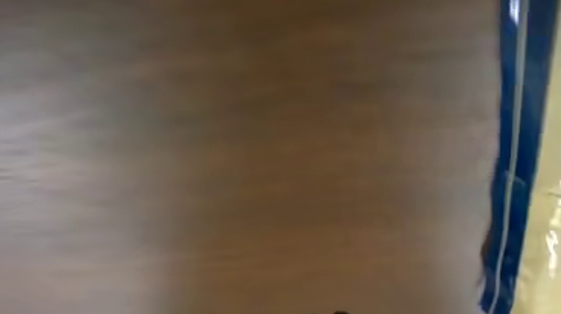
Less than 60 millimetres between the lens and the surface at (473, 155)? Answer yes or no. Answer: No
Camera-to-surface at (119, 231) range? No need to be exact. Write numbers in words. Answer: One hundred seventy millimetres
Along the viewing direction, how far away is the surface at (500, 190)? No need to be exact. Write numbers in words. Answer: One hundred forty-eight millimetres
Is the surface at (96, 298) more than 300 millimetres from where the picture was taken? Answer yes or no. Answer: No
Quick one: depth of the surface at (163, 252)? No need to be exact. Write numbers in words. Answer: One hundred seventy-eight millimetres
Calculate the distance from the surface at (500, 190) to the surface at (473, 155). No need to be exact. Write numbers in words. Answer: Sixteen millimetres
